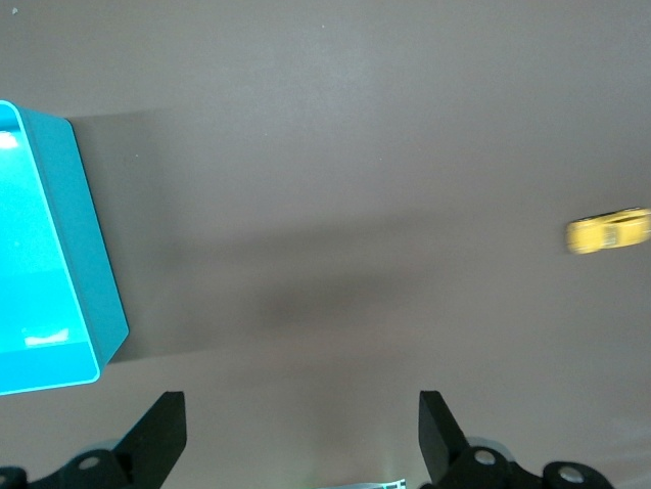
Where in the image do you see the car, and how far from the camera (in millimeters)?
(609, 231), 531 millimeters

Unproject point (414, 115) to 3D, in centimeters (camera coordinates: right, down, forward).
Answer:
(11.2, -16.3, 50.0)

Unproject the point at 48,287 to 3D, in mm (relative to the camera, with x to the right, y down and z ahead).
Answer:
(-385, 61, 549)

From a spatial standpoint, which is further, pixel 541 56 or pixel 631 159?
pixel 631 159

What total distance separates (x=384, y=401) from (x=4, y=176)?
2.000ft

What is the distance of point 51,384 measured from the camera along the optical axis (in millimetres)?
486

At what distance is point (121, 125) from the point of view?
496 millimetres

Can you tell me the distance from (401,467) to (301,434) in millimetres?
176

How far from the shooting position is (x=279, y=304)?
56.2 cm

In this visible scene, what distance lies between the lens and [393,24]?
1.550 feet

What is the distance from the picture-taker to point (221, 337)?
57.4cm

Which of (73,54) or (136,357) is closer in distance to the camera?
(73,54)

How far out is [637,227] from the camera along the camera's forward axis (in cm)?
52.8

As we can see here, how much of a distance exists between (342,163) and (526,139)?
241mm

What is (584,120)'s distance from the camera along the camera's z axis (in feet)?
1.660

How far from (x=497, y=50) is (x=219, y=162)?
0.372 meters

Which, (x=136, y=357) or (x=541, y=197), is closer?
(x=541, y=197)

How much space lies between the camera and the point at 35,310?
1.829ft

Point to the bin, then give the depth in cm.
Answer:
[96, 285], 49.5 cm
